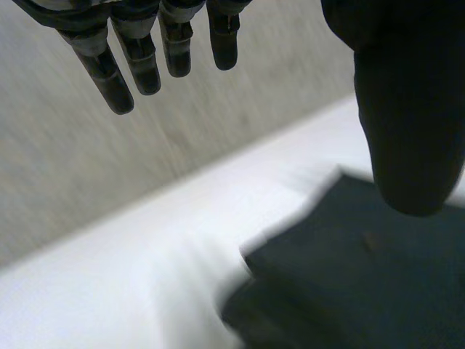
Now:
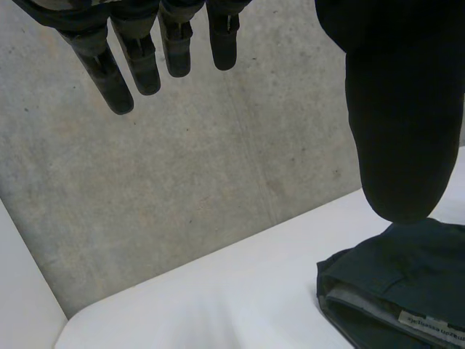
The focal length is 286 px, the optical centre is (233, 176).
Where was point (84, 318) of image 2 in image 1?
out of view
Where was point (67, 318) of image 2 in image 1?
out of view
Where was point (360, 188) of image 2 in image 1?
[270, 136]
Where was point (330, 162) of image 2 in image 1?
[236, 108]
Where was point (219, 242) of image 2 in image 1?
[117, 204]
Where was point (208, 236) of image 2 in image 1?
[101, 198]
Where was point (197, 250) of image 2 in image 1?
[89, 215]
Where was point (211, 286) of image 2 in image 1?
[100, 252]
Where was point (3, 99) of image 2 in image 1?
out of view
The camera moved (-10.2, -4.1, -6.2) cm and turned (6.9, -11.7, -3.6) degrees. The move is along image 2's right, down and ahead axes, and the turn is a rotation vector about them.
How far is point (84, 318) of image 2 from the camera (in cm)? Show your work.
In image 1: out of view, so can't triangulate
Estimated depth ≈ 64.9 cm
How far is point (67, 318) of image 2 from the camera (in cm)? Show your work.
In image 1: out of view, so can't triangulate
Estimated depth ≈ 67.9 cm
